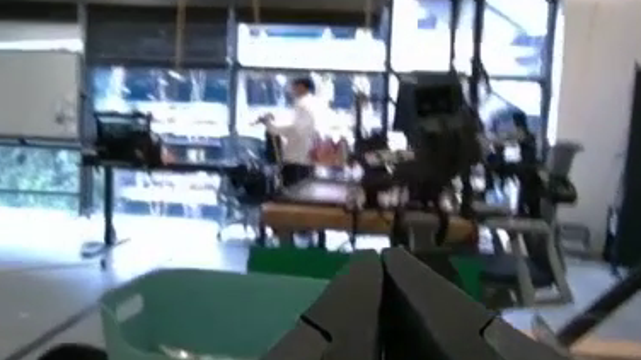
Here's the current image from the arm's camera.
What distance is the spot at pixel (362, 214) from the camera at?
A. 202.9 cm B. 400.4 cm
A

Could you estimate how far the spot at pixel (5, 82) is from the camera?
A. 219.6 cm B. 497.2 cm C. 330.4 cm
B

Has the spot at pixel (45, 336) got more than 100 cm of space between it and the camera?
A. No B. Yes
B

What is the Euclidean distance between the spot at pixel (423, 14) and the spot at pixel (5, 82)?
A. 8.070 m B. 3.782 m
B

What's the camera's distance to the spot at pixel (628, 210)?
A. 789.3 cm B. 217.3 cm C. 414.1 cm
C

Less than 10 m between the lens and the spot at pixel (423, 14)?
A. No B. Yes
B

